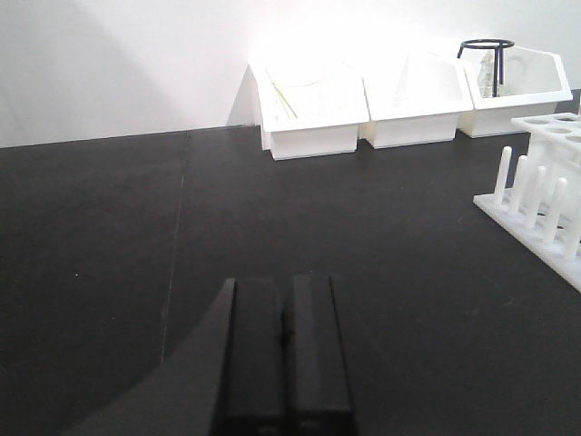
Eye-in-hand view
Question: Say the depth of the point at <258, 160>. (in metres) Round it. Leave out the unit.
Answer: 0.68

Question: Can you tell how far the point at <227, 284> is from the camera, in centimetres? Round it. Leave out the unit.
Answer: 11

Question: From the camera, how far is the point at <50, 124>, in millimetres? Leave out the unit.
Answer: 806

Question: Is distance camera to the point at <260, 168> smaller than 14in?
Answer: No.

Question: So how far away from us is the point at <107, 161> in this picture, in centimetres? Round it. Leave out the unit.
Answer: 72

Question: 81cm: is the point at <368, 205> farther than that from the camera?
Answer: No.

